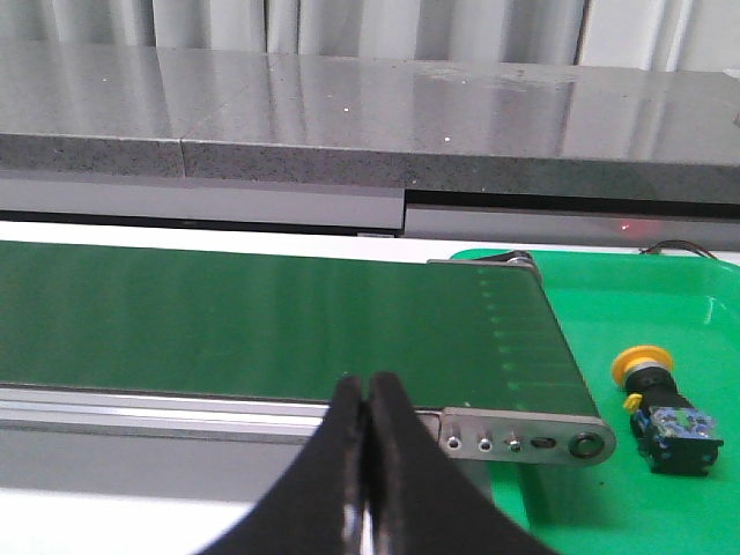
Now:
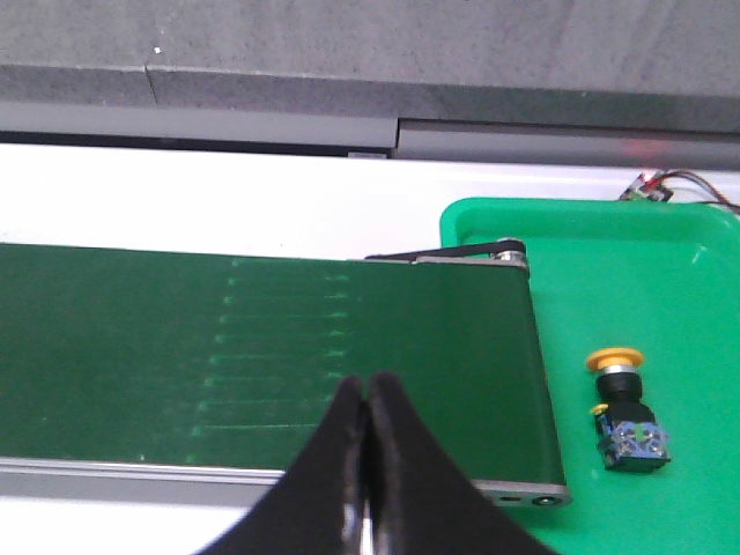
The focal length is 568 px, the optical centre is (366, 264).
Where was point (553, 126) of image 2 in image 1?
[548, 202]
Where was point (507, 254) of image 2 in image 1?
[515, 260]
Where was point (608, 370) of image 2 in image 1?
[637, 368]
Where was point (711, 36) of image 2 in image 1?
[680, 137]
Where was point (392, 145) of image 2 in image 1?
[399, 225]
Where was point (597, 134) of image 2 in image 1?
[590, 210]
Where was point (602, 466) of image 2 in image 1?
[646, 469]
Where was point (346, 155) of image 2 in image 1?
[355, 235]
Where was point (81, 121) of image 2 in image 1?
[113, 198]
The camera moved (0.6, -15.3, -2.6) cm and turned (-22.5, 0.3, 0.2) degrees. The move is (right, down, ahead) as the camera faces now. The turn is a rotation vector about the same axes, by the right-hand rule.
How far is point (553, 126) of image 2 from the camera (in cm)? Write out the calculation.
In image 1: (548, 202)
Lens distortion: small
With the camera's turn undone = (548, 202) rotated by (22.5, -0.3, -0.2) degrees = (568, -48)
Shift in y = -48 − 126 = -174 px
Pixels from centre = -48 − 264 = -312 px
Depth = (focal length × move down − pixels from centre × move ahead) ÷ shift = (568 × (-15.3) − (-312) × (-2.6)) ÷ (-174) = (-8690.4 − 811.2) ÷ (-174) = -9501.6 ÷ (-174) = 54.6 cm
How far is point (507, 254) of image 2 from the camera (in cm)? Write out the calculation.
In image 1: (515, 260)
Lens distortion: small
With the camera's turn undone = (515, 260) rotated by (22.5, -0.3, -0.2) degrees = (524, 24)
Shift in y = 24 − 254 = -230 px
Pixels from centre = 24 − 264 = -240 px
Depth = (focal length × move down − pixels from centre × move ahead) ÷ shift = (568 × (-15.3) − (-240) × (-2.6)) ÷ (-230) = (-8690.4 − 624) ÷ (-230) = -9314.4 ÷ (-230) = 40.5 cm
